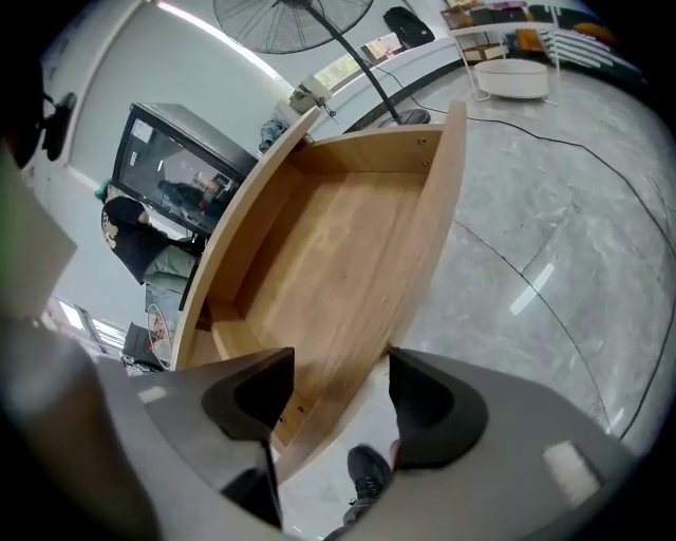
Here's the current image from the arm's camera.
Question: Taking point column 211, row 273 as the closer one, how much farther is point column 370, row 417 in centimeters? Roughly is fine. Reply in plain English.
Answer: Approximately 24cm.

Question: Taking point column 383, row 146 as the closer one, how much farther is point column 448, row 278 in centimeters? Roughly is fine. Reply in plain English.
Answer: Approximately 26cm.

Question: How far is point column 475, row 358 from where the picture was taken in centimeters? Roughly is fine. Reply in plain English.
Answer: Approximately 29cm.

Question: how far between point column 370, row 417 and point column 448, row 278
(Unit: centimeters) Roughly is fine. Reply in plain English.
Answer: Straight line: 48cm.

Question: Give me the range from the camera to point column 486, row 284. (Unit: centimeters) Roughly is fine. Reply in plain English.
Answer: Somewhere near 33cm.

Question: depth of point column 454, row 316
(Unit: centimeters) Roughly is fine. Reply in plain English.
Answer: It's about 36cm away.

